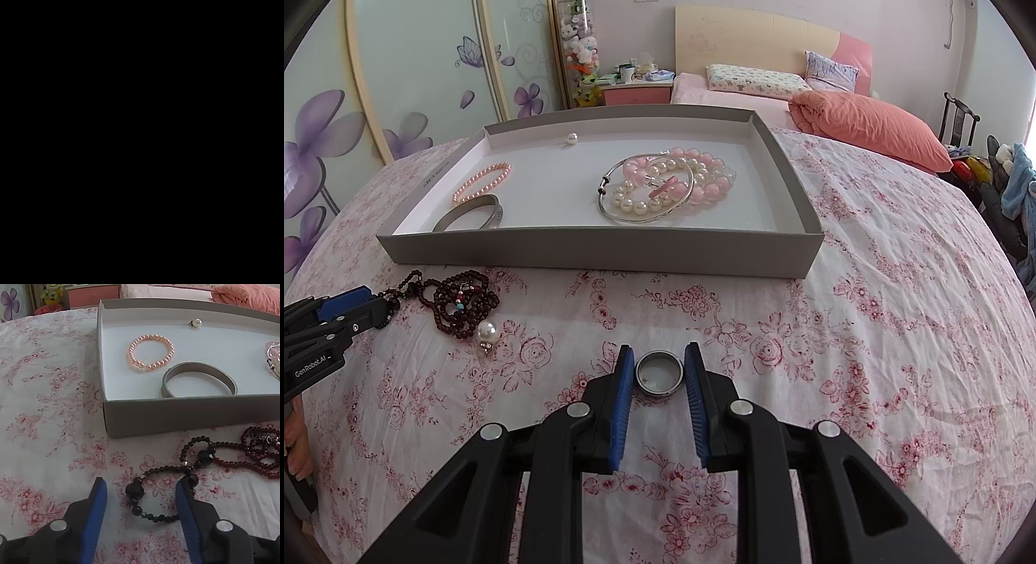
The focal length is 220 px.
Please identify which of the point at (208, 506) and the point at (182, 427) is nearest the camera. The point at (208, 506).
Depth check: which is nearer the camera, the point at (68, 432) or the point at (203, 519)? The point at (203, 519).
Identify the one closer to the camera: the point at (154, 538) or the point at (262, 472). The point at (154, 538).
